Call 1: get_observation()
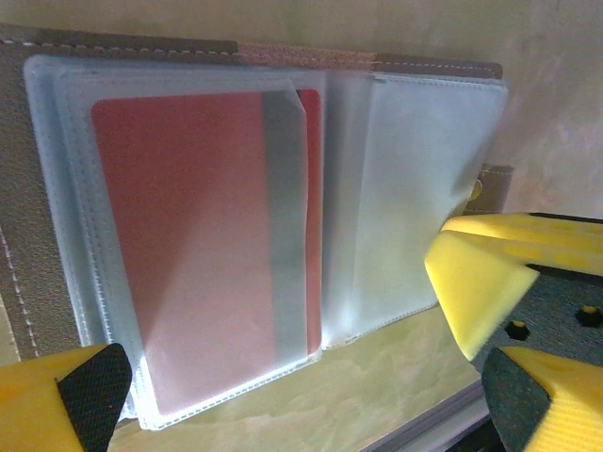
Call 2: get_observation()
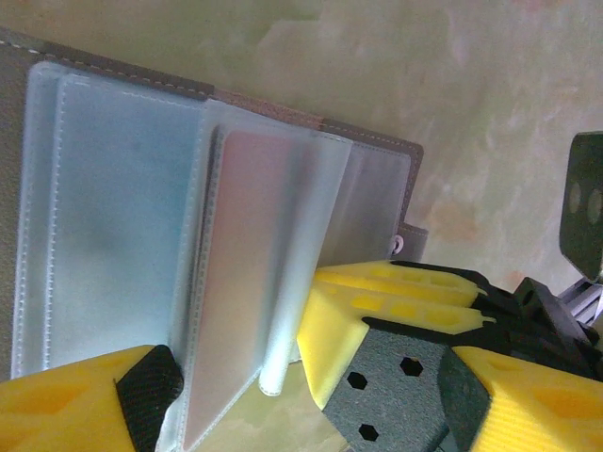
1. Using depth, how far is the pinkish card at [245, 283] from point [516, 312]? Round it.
9 centimeters
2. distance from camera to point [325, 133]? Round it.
14 centimeters
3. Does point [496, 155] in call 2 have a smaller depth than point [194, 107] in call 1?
No
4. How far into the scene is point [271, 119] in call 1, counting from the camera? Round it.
9 centimeters
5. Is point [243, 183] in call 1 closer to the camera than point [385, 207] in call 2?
Yes
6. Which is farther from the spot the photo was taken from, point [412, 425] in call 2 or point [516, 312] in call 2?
Point [516, 312] in call 2
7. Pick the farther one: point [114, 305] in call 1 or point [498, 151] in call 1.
Point [498, 151] in call 1
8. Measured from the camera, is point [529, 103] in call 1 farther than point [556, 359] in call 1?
Yes
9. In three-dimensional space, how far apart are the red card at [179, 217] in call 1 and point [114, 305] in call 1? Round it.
3 centimeters
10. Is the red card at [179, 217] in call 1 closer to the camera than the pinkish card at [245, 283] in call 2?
Yes
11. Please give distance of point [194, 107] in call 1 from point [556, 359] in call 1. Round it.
10 centimeters
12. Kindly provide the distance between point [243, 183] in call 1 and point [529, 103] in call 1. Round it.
14 centimeters
